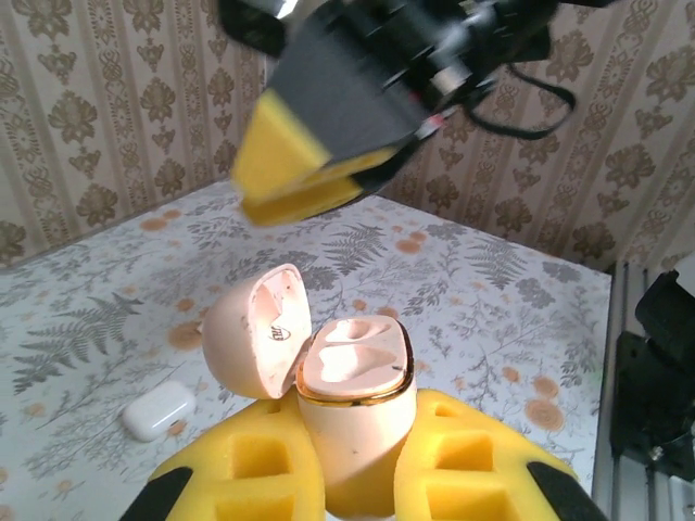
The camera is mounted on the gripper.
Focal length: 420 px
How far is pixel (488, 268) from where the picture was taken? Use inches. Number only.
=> 26.2
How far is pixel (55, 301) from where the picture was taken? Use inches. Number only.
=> 20.1
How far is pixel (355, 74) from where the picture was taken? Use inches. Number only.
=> 6.3
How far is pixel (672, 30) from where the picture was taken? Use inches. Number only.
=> 22.1
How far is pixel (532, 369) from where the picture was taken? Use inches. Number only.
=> 19.5
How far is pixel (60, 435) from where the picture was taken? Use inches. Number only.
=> 14.7
